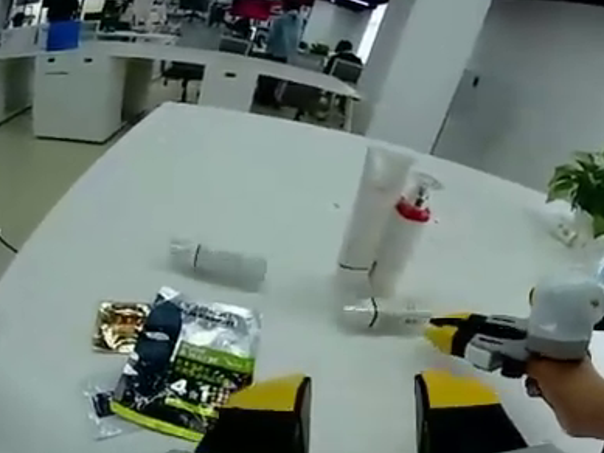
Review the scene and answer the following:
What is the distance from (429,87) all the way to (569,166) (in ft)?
6.545

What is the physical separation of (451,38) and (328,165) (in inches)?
94.41

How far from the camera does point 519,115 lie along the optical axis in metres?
2.419

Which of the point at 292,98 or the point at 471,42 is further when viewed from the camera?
the point at 292,98

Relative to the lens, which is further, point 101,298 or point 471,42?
point 471,42

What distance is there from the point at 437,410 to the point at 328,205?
1.755 ft

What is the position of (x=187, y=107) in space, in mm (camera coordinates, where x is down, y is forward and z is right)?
(-367, 946, -373)

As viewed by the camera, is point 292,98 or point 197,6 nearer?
point 292,98

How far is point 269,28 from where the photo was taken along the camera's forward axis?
3777 mm

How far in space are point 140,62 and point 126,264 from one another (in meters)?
3.069

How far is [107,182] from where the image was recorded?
0.488 m

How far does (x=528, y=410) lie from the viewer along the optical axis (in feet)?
0.901

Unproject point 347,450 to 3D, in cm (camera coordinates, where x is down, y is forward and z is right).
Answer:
(18.9, 22.8, 3.0)

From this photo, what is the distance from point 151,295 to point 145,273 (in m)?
0.037

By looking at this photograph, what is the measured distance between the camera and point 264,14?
4173 mm

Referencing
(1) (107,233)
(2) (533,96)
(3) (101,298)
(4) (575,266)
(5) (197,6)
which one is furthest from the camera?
(5) (197,6)

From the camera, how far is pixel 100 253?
13.94 inches

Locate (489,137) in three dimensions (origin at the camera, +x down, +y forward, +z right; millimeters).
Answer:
(-905, 2788, 1834)

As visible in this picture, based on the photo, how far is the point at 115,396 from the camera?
0.718ft

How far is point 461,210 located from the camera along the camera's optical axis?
0.769 m

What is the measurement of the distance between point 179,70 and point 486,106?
316.2 centimetres

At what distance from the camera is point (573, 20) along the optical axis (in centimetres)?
172.0

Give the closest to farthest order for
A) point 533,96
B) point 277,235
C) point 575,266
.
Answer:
point 277,235 → point 575,266 → point 533,96
